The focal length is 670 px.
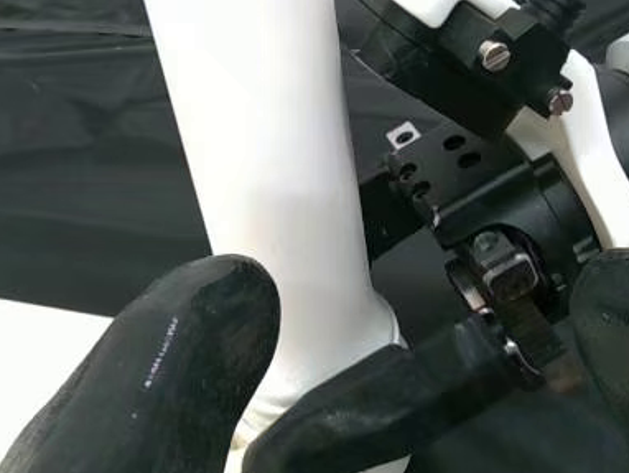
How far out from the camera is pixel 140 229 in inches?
13.92

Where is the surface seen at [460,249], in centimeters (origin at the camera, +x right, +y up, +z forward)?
(3.5, -0.3, 15.7)

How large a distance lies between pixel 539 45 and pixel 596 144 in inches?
1.24

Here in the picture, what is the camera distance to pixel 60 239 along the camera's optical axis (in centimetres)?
36.0

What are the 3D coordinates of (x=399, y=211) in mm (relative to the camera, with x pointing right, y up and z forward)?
(24, 7, 188)

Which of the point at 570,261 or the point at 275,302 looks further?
the point at 570,261

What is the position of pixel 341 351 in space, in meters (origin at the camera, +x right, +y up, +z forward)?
(0.007, -0.030, 0.176)

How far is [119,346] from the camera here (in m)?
0.07

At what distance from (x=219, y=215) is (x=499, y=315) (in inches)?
2.78

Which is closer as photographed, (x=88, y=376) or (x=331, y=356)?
(x=88, y=376)

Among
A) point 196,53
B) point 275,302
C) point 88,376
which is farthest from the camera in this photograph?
point 196,53

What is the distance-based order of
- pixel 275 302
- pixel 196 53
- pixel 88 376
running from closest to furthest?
pixel 88 376 < pixel 275 302 < pixel 196 53

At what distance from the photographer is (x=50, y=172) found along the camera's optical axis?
16.40 inches

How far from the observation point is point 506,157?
6.22 inches

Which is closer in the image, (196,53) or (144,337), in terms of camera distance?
(144,337)

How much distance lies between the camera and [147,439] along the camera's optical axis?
62mm

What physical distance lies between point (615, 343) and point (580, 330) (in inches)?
0.49

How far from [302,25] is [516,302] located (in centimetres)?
7.7

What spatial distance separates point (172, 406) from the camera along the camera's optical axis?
6.6 centimetres

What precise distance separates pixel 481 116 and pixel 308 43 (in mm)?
41

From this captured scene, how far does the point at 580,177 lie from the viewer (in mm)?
146

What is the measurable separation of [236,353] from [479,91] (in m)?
0.08

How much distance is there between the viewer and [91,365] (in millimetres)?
71
